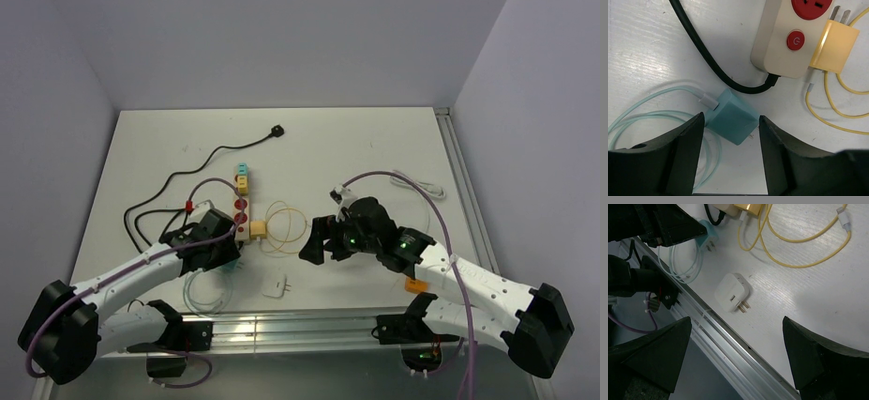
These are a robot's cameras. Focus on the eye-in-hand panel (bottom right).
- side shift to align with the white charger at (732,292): Left: 0.012 m
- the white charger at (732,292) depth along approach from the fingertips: 0.119 m
